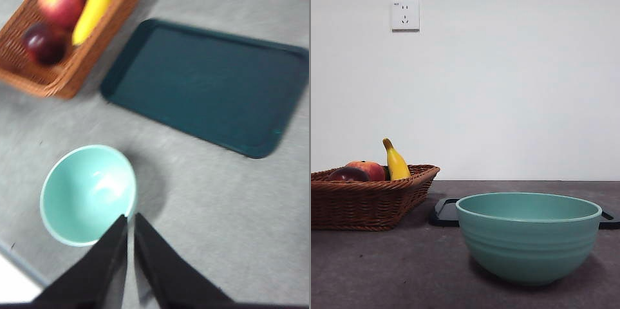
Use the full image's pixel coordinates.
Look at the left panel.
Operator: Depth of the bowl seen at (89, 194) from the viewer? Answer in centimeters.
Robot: Roughly 39.3 centimeters.
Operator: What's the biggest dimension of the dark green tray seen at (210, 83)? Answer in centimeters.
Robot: I'd guess 27.0 centimeters.
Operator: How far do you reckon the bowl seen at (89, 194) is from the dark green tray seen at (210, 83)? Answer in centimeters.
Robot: About 22.4 centimeters, straight-line.
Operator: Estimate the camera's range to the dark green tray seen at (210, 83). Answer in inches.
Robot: That's 15.7 inches.
